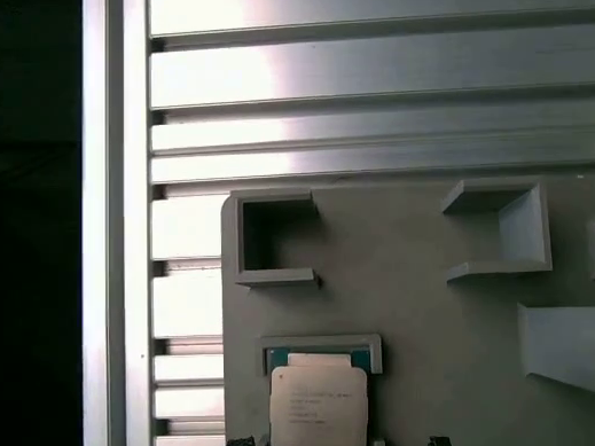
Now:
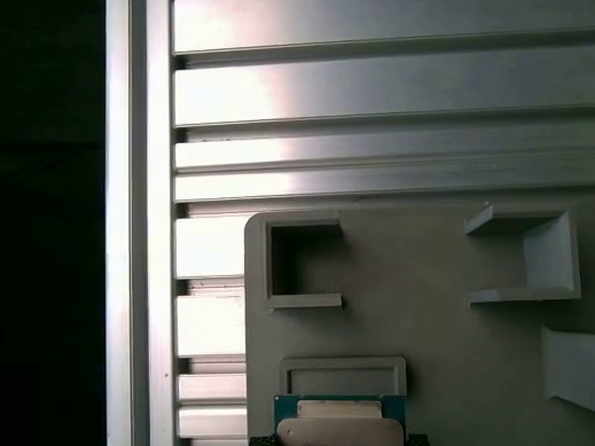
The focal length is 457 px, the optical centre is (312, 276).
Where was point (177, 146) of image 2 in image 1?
[153, 128]
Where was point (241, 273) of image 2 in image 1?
[218, 254]
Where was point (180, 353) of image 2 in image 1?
[157, 334]
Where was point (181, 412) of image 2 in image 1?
[158, 393]
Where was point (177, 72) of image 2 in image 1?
[153, 55]
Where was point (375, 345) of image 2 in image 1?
[351, 324]
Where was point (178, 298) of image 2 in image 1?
[154, 279]
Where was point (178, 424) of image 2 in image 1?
[154, 406]
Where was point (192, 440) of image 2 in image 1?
[169, 422]
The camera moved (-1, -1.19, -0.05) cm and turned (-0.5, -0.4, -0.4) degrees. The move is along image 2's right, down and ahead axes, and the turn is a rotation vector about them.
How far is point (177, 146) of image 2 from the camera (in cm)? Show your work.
Match in image 1: (153, 128)
Lens distortion: small
Corrected for the turn = (153, 128) rotated by (0.5, 0.4, 0.4) degrees = (157, 123)
Parallax in y = 123 - 146 = -23 px
Pixels from centre = 123 - 276 = -153 px
Depth = (focal length * move down - pixels from centre * move ahead) / parallax = (457 * (-1.19) - (-153) * (-0.05)) / (-23) = (-543.83 - 7.65) / (-23) = -551.48 / (-23) = 24.0 cm
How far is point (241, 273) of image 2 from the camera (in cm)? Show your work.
Match in image 1: (218, 254)
Lens distortion: small
Corrected for the turn = (218, 254) rotated by (0.5, 0.4, 0.4) degrees = (221, 249)
Parallax in y = 249 - 273 = -24 px
Pixels from centre = 249 - 276 = -27 px
Depth = (focal length * move down - pixels from centre * move ahead) / parallax = (457 * (-1.19) - (-27) * (-0.05)) / (-24) = (-543.83 - 1.35) / (-24) = -545.18 / (-24) = 22.7 cm
